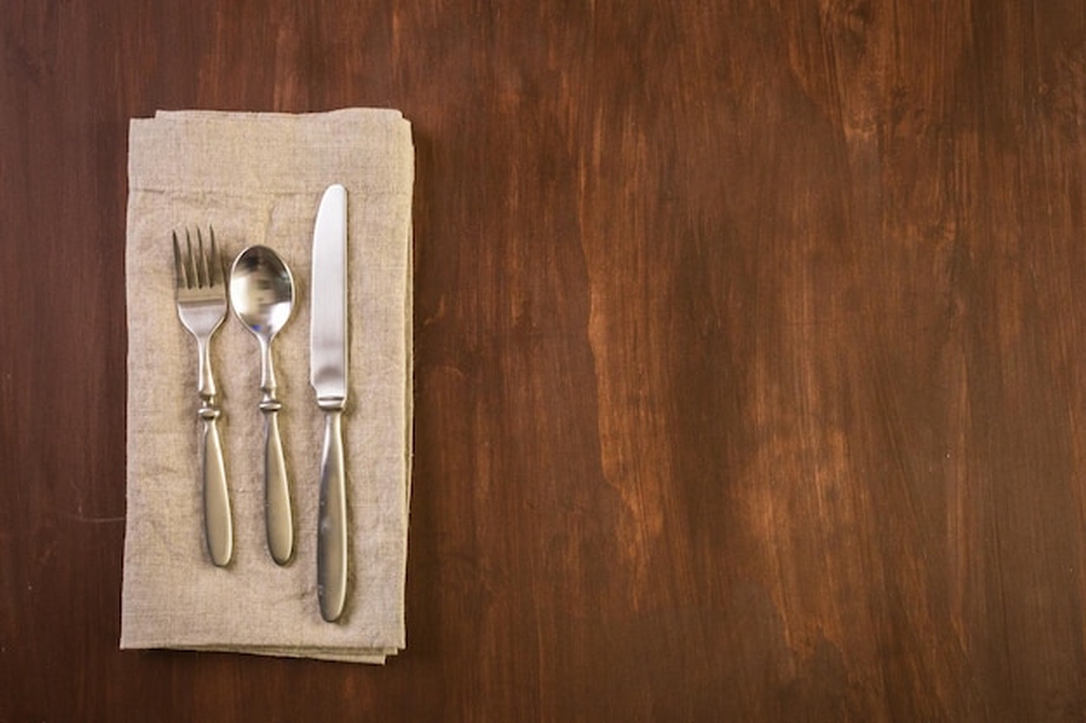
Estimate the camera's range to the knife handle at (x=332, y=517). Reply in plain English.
About 0.886 meters from the camera.
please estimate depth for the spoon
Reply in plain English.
Estimated at 0.896 meters.
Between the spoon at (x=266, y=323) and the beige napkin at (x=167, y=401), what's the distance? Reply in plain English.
Somewhere around 0.068 meters.
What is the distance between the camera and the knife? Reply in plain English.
Roughly 0.893 meters.
